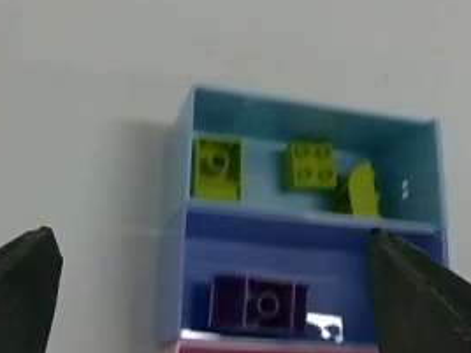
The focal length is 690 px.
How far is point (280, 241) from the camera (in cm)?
45.5
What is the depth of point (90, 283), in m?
0.427
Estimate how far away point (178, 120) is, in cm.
45.8
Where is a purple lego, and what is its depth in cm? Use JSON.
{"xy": [246, 306], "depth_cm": 41.3}
